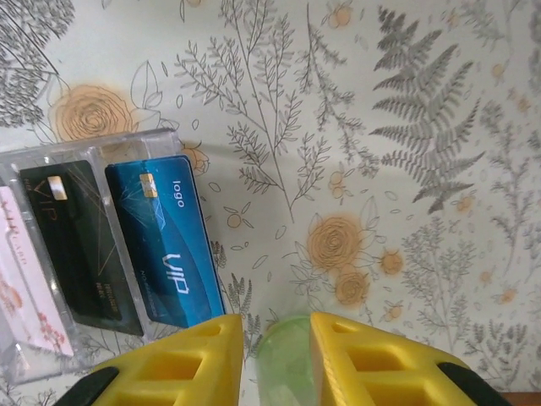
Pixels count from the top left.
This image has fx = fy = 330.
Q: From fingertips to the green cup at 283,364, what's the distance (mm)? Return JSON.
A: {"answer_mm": 172}
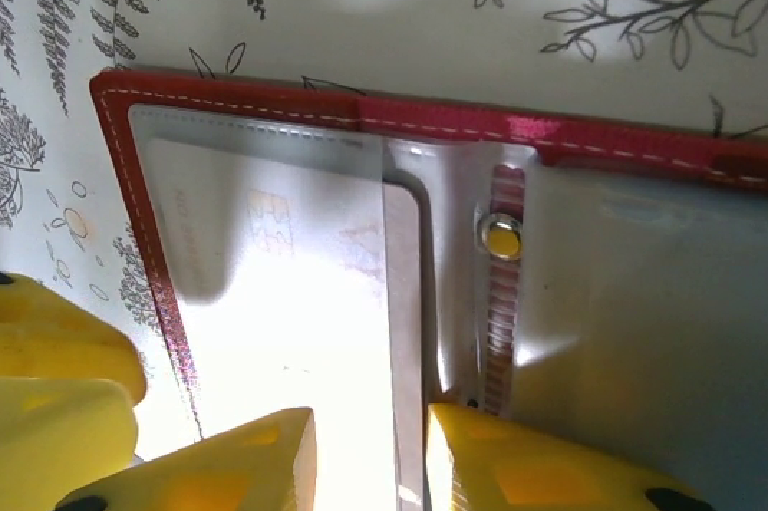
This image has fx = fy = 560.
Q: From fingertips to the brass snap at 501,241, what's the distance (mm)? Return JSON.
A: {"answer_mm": 42}
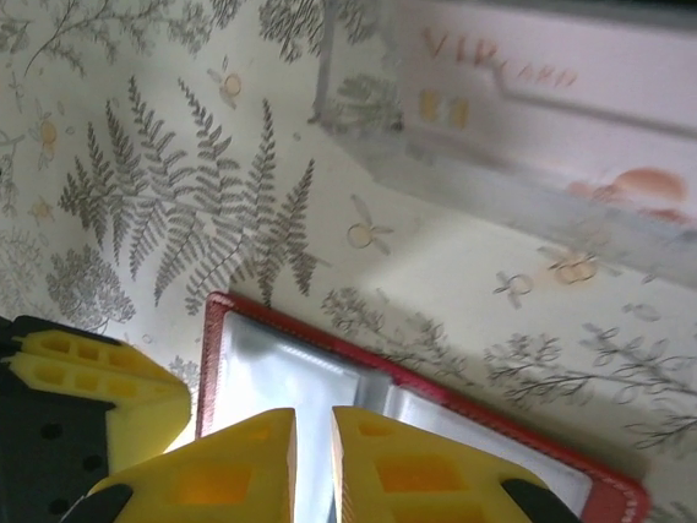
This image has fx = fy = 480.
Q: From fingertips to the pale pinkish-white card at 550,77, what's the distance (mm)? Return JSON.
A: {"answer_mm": 82}
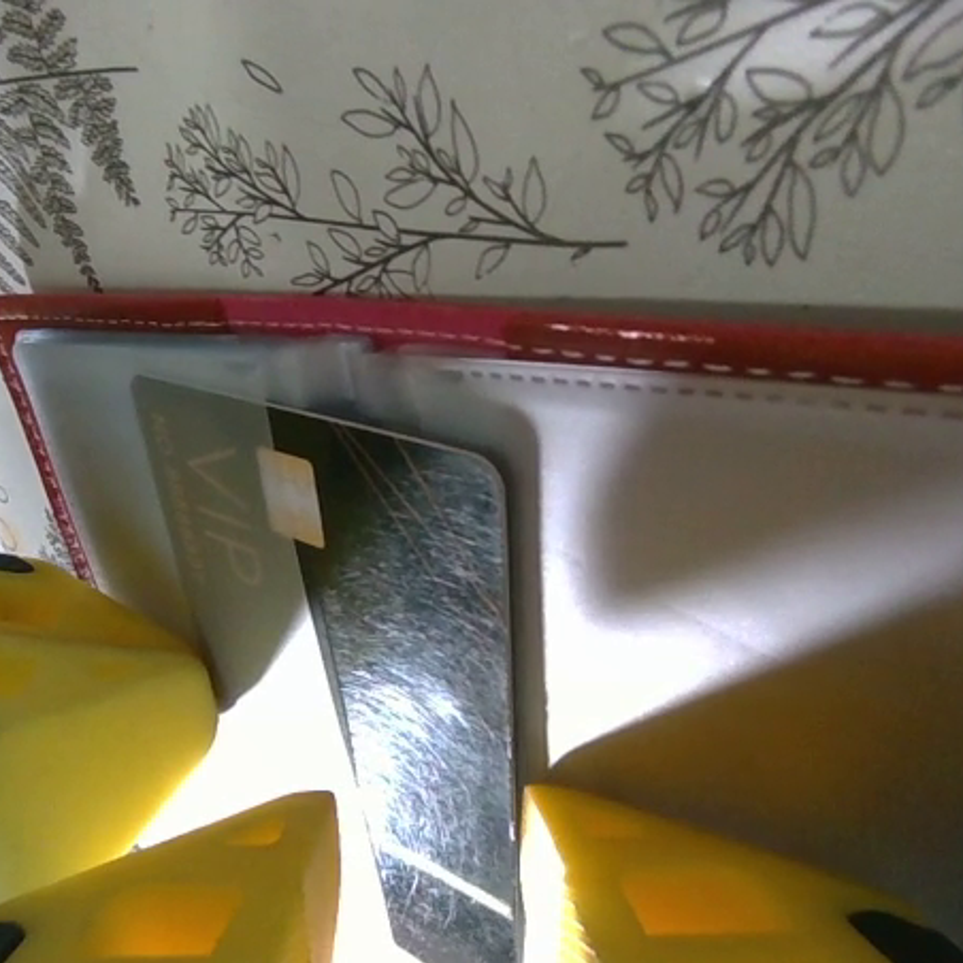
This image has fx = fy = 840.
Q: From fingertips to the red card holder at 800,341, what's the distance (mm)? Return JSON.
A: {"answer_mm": 64}
